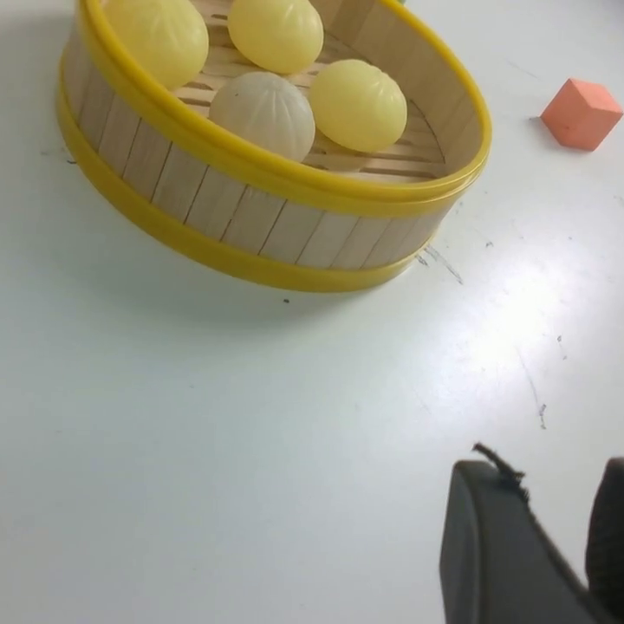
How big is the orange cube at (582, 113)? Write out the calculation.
True size ≈ 5.1 cm
Opposite edges: (560, 142), (604, 86)
Apparent size = √((604 − 560)² + (142 − 86)²) = 71 px
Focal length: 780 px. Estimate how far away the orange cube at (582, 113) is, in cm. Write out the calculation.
Depth = focal length × true size ÷ apparent size = 780 × 5.1 ÷ 71 = 56.0 cm
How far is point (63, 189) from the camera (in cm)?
36.6
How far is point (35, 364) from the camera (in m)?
0.300
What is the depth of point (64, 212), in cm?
35.7
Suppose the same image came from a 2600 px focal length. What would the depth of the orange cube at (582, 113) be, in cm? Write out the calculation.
Depth = focal length × true size ÷ apparent size = 2600 × 5.1 ÷ 71 = 186.8 cm
